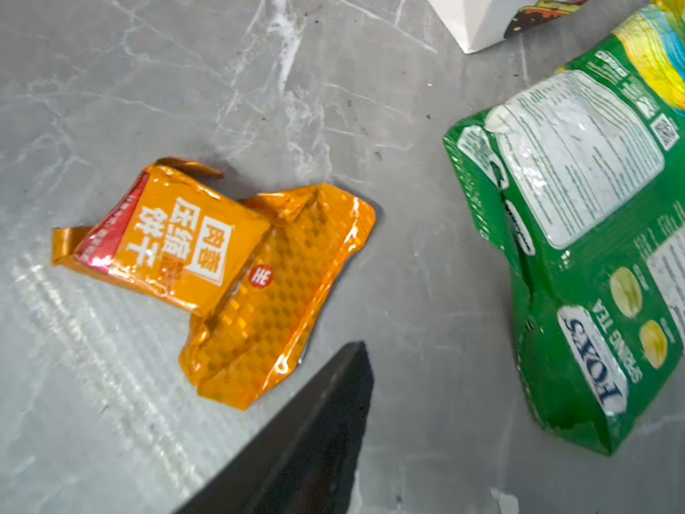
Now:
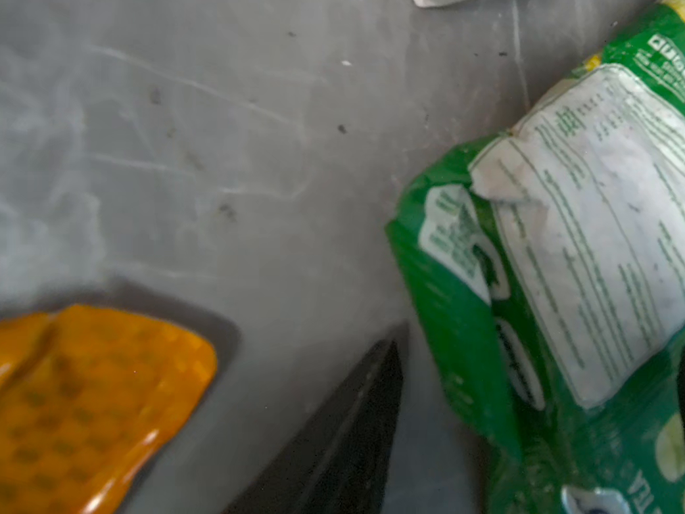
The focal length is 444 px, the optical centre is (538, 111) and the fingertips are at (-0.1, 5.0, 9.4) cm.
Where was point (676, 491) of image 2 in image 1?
[633, 325]
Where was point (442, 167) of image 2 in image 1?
[470, 118]
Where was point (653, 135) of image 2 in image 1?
[594, 103]
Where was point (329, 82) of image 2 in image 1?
[422, 94]
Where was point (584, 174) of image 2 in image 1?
[543, 119]
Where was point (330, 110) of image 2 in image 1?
[423, 107]
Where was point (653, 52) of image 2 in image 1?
[597, 60]
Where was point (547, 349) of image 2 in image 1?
[530, 213]
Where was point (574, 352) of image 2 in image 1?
[545, 214]
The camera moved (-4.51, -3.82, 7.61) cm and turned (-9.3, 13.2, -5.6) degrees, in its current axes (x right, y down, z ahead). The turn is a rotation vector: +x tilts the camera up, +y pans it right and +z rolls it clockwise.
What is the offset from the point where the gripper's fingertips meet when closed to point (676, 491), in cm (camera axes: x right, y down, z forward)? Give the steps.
Same point in image 1: (633, 325)
Lens distortion: small
With the camera's turn undone = (633, 325) rotated by (9.3, -13.2, 5.6) degrees = (510, 242)
Shift in y = 242 - 491 = -249 px
Pixels from centre = 242 - 111 = 131 px
Depth = (focal length × move down - pixels from centre × move ahead) / shift = (444 × (-3.82) - 131 × 7.61) / (-249) = (-1696.08 - 996.91) / (-249) = -2692.99 / (-249) = 10.8 cm
Right of the camera ≈ 3.4 cm
Down from the camera ≈ 8.7 cm
Offset = (right, down, depth) - fingertips = (3.4, 8.7, 10.8) - (-0.1, 5.0, 9.4) = (3.5, 3.7, 1.4) cm
Between the fingers? no
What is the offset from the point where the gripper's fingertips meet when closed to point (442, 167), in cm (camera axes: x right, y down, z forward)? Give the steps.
Same point in image 1: (470, 118)
Lens distortion: small
With the camera's turn undone = (470, 118) rotated by (9.3, -13.2, 5.6) degrees = (361, 31)
Shift in y = 31 - 167 = -136 px
Pixels from centre = 31 - 111 = -80 px
Depth = (focal length × move down - pixels from centre × move ahead) / shift = (444 × (-3.82) - (-80) × 7.61) / (-136) = (-1696.08 - (-608.8)) / (-136) = -1087.28 / (-136) = 8.0 cm
Right of the camera = (x - centre x) × depth / focal length = (442 - 538) × 8.0 / 444 = -1.7 cm
Down from the camera = (y - centre y) × depth / focal length = (167 - 111) × 8.0 / 444 = 1.0 cm
Offset = (right, down, depth) - fingertips = (-1.7, 1.0, 8.0) - (-0.1, 5.0, 9.4) = (-1.6, -4.0, -1.4) cm
Between the fingers? no
